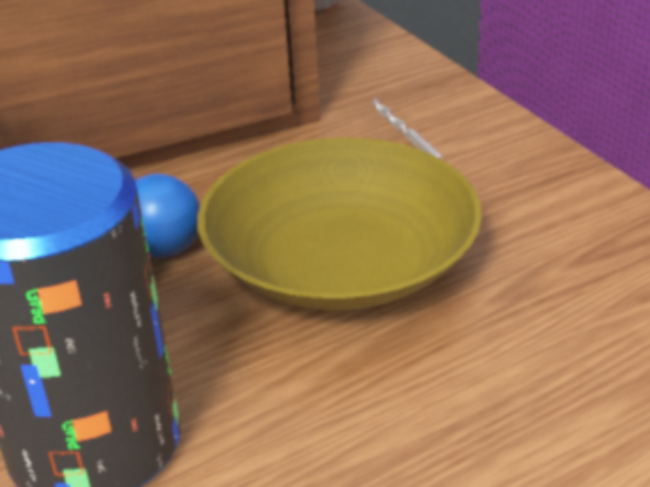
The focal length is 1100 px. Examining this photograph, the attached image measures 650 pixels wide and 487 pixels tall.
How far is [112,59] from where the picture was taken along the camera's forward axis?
1.840 ft

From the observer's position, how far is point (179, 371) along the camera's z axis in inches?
18.86

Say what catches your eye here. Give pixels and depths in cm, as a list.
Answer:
- bowl (340, 221): 55.7 cm
- can (59, 318): 36.5 cm
- ball (168, 214): 52.1 cm

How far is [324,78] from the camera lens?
690 mm

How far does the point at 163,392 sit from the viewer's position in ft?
1.367

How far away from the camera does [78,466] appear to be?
404 millimetres

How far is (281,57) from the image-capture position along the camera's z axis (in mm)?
600

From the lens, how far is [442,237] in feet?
1.736
